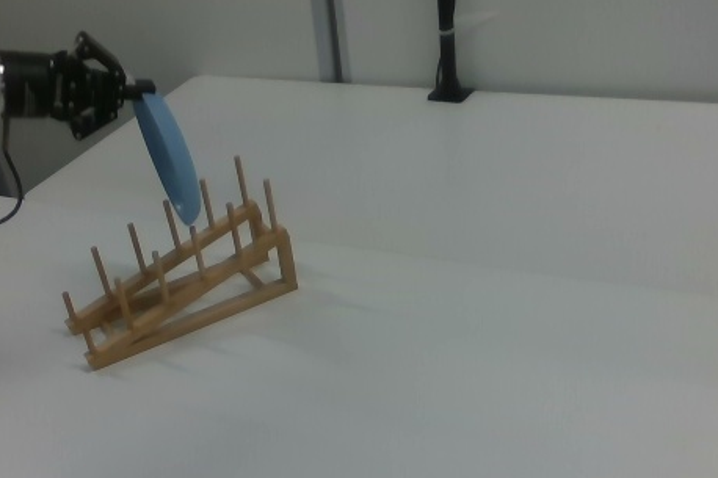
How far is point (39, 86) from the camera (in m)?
1.067
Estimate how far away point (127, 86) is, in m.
1.136
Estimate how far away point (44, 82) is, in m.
1.068
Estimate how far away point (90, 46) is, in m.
1.081
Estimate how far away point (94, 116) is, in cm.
114.8
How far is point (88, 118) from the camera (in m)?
1.150
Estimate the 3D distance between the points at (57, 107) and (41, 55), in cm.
6.2
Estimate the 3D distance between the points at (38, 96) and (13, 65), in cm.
4.2
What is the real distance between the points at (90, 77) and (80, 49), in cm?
3.5
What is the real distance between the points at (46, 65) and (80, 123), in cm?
8.9
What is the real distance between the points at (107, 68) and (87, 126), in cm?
7.9
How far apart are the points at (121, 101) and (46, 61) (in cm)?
10.2
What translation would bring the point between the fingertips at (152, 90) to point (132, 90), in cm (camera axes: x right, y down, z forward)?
-2.1, 0.5, -2.3
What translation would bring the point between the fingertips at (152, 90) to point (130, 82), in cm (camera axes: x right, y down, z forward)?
-2.2, -0.4, -2.6
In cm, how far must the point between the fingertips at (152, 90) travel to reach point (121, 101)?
4.4
